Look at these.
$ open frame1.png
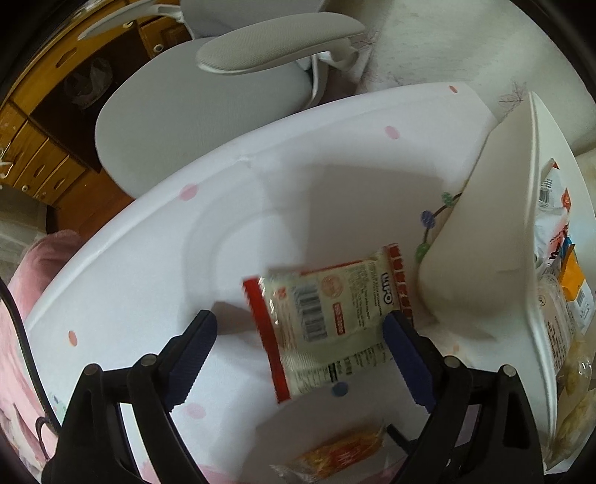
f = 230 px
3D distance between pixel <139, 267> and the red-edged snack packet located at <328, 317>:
11.6 centimeters
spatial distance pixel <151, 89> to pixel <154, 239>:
49.6 centimeters
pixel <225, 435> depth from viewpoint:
10.8 centimeters
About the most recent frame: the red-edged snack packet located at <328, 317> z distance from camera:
11.1 centimeters
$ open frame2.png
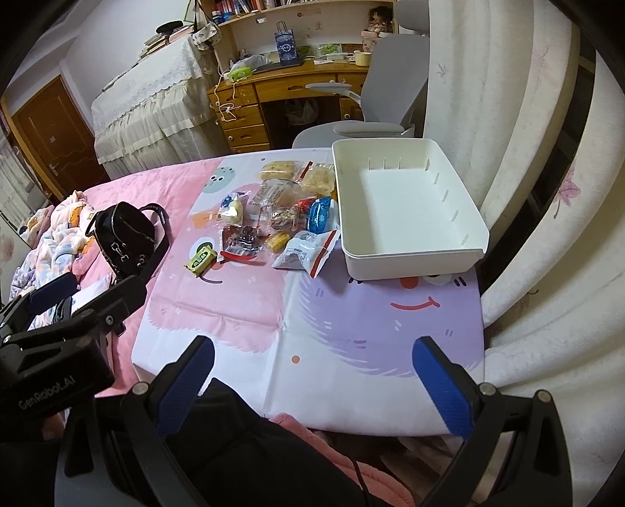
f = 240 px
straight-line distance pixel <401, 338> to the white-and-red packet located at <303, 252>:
20.4 centimeters
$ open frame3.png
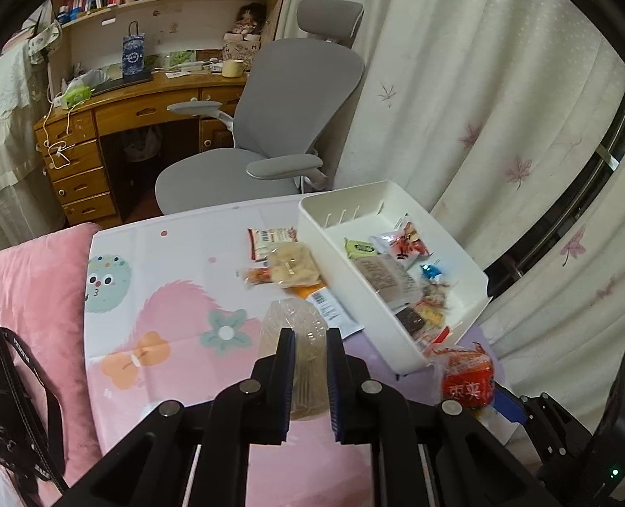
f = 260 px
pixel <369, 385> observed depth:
7.6 centimeters
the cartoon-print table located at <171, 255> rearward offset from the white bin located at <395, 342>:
8.1 centimeters
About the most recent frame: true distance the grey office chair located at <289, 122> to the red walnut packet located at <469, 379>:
83.6 centimeters
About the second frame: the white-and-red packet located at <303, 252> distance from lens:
37.2 centimeters
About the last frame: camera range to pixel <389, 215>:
56.9 centimeters
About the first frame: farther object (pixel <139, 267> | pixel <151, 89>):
pixel <151, 89>
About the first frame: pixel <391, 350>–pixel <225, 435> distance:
11.6 centimeters
